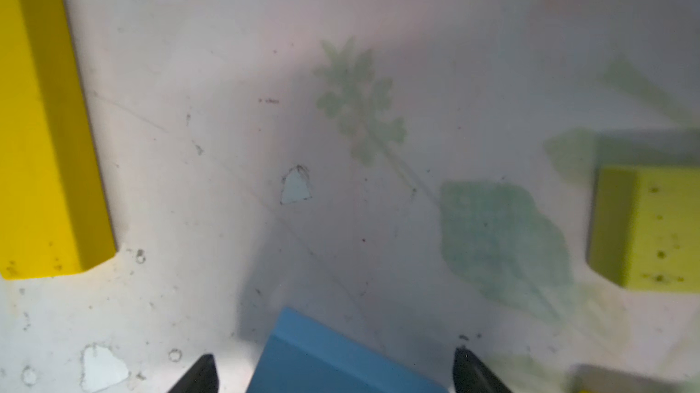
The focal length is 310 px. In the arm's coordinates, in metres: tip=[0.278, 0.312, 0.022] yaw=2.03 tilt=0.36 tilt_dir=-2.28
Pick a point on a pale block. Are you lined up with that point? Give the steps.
Pale block: pixel (686, 231)
Going straight down, the gripper lands at: (327, 362)
Offset right in the picture ≈ 0.088 m
Offset up in the picture ≈ 0.043 m
Picture right, in the arm's axes = (cos(yaw), sin(yaw)) = (cos(2.03), sin(2.03)) = (-0.443, 0.896)
Picture up, in the arm's axes = (-sin(yaw), cos(yaw)) = (-0.896, -0.443)
Move = offset right · picture right + offset up · picture up = 0.088 · (-0.443, 0.896) + 0.043 · (-0.896, -0.443) = (-0.078, 0.060) m
Target = tip + move = (0.278, 0.312) + (-0.078, 0.060) = (0.200, 0.372) m
Length of the move = √((-0.078)² + 0.060²) = 0.098 m
Lined up (within 0.02 m)? 0.098 ≥ 0.02, so no
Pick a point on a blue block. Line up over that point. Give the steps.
Blue block: pixel (340, 390)
Going straight down, the gripper lands at: (327, 362)
Offset right in the picture ≈ 0.004 m
Offset up in the picture ≈ -0.004 m
Picture right, in the arm's axes = (cos(yaw), sin(yaw)) = (cos(2.03), sin(2.03)) = (-0.443, 0.896)
Picture up, in the arm's axes = (-sin(yaw), cos(yaw)) = (-0.896, -0.443)
Move = offset right · picture right + offset up · picture up = 0.004 · (-0.443, 0.896) + (-0.004) · (-0.896, -0.443) = (0.002, 0.005) m
Target = tip + move = (0.278, 0.312) + (0.002, 0.005) = (0.280, 0.317) m
Length of the move = √(0.002² + 0.005²) = 0.005 m
Lined up before the move (within 0.02 m)? 0.005 < 0.02, so yes
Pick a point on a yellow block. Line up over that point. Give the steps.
Yellow block: pixel (11, 102)
Going straight down, the gripper lands at: (327, 362)
Offset right in the picture ≈ -0.092 m
Offset up in the picture ≈ 0.072 m
Picture right, in the arm's axes = (cos(yaw), sin(yaw)) = (cos(2.03), sin(2.03)) = (-0.443, 0.896)
Picture up, in the arm's axes = (-sin(yaw), cos(yaw)) = (-0.896, -0.443)
Move = offset right · picture right + offset up · picture up = -0.092 · (-0.443, 0.896) + 0.072 · (-0.896, -0.443) = (-0.024, -0.114) m
Target = tip + move = (0.278, 0.312) + (-0.024, -0.114) = (0.254, 0.198) m
Length of the move = √((-0.024)² + (-0.114)²) = 0.116 m
Lined up before the move (within 0.02 m)? 0.116 ≥ 0.02, so no
